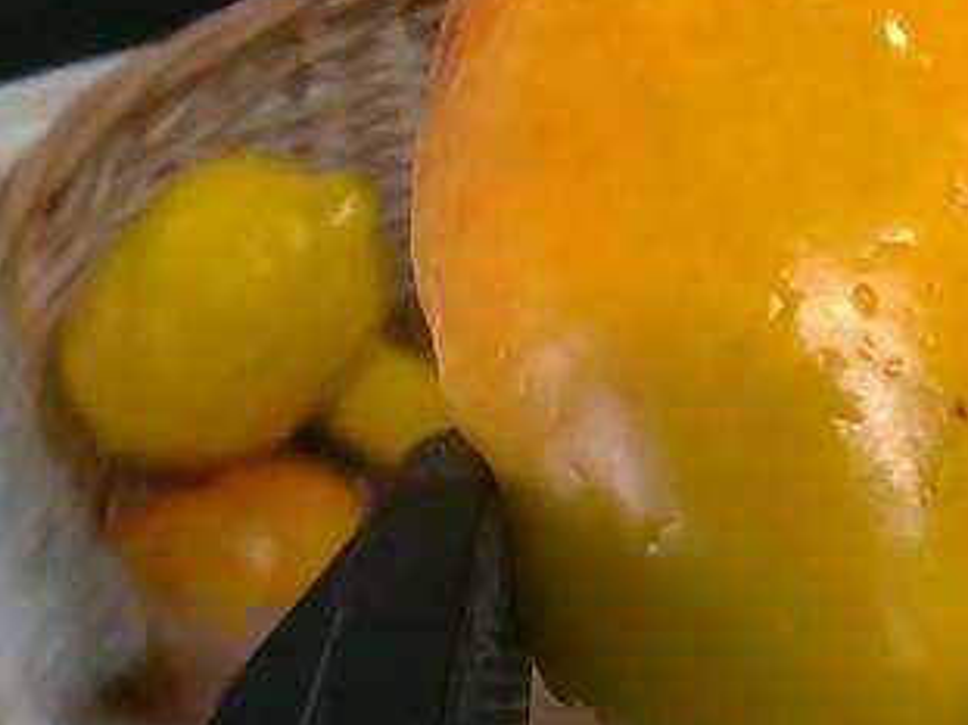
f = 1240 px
(1) Check whether the lemon near x=231, y=303 measures more than 10 cm from side to side. Return JSON.
Solution: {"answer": false}
(2) Depth of the mango near x=773, y=157 from the viewer? I need it in cm. Return JSON.
Solution: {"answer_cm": 7.4}
(3) Estimate how far from the lens the lemon near x=231, y=303 is. I need it in cm. Return JSON.
Solution: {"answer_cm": 25.7}
